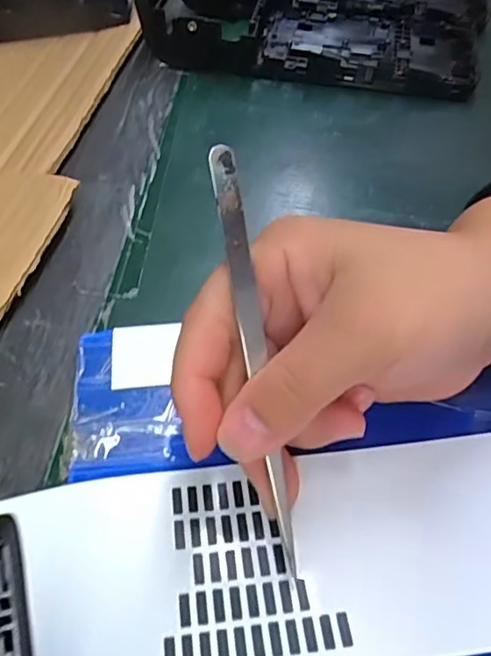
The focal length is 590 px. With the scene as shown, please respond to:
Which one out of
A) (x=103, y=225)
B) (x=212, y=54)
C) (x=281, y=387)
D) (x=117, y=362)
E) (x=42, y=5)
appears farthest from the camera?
(x=42, y=5)

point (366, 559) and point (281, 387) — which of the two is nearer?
point (281, 387)

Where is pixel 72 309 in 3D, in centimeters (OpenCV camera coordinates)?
(-7.8, -0.9, 26.0)

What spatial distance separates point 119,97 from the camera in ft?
1.16

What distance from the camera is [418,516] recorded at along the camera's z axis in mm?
204

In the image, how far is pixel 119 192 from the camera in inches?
11.97

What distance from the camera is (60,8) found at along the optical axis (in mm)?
398

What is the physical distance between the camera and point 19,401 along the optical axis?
0.767ft

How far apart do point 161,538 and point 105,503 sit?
23 mm

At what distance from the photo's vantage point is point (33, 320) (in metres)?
0.26

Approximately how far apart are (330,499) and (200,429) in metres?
0.06

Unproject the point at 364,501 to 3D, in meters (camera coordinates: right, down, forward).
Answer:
(0.040, 0.058, 0.205)

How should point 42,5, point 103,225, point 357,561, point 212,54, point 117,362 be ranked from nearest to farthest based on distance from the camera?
point 357,561 → point 117,362 → point 103,225 → point 212,54 → point 42,5

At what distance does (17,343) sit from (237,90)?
214 mm

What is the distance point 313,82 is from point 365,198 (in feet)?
0.35

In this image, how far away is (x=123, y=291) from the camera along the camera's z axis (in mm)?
266

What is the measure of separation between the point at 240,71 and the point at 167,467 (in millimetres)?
269

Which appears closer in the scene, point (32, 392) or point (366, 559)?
point (366, 559)

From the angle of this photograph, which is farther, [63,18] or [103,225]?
[63,18]

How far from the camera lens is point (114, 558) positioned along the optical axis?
192 mm

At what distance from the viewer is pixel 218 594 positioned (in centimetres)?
18.6

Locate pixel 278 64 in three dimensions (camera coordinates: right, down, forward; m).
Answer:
(0.020, -0.167, 0.362)

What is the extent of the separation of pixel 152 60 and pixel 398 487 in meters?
0.30
